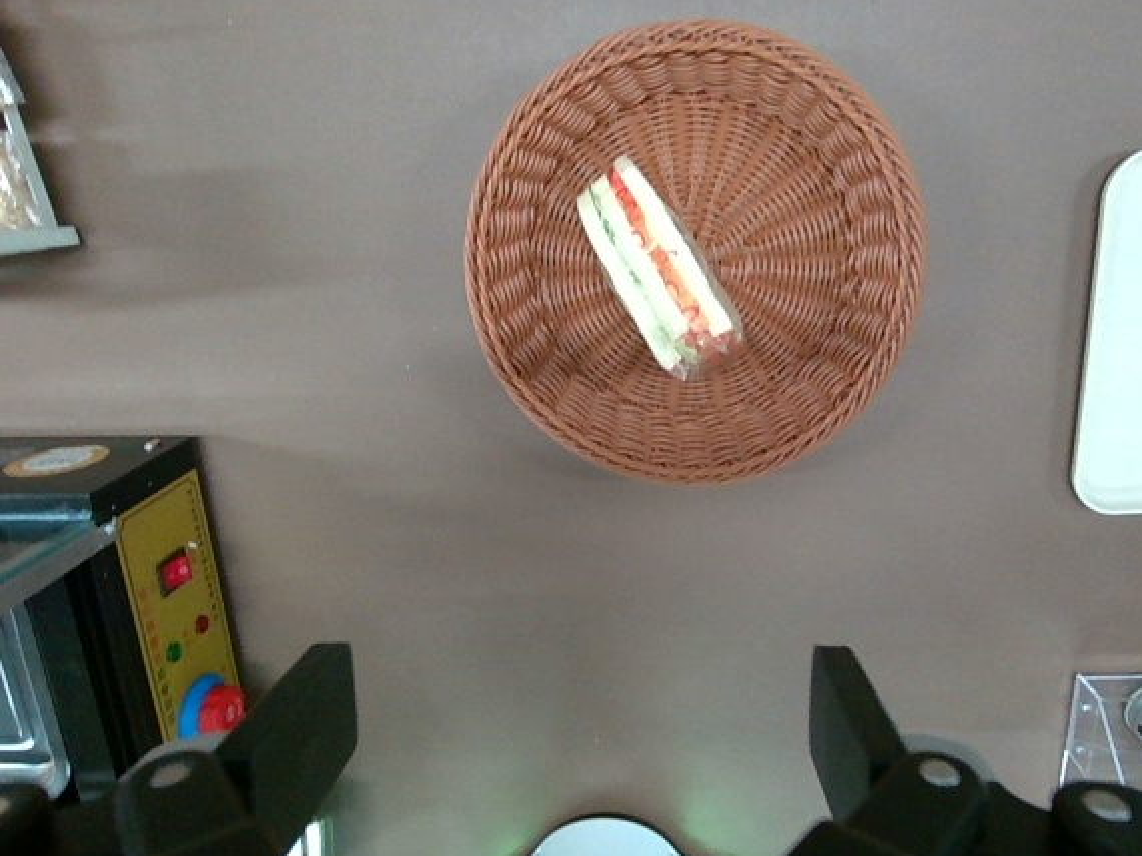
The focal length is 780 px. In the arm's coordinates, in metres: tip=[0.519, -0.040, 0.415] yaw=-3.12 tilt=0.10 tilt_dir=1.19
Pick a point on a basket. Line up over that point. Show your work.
Basket: pixel (768, 151)
Where the gripper would land: (647, 337)
Gap right in the image ≈ 0.081 m
Gap up in the image ≈ 0.125 m
Image right, in the arm's axes = (cos(yaw), sin(yaw)) = (cos(-3.12), sin(-3.12)) = (-1.000, -0.022)
Image up, in the arm's axes = (-sin(yaw), cos(yaw)) = (0.022, -1.000)
Move = gap right × image right + gap up × image up = 0.081 × (-1.000, -0.022) + 0.125 × (0.022, -1.000) = (-0.078, -0.127) m
Goal = tip + move = (0.519, -0.040) + (-0.078, -0.127) = (0.441, -0.167) m
Length of the move = √((-0.078)² + (-0.127)²) = 0.149 m
Lined up before the move (within 0.02 m)? 0.149 ≥ 0.02, so no
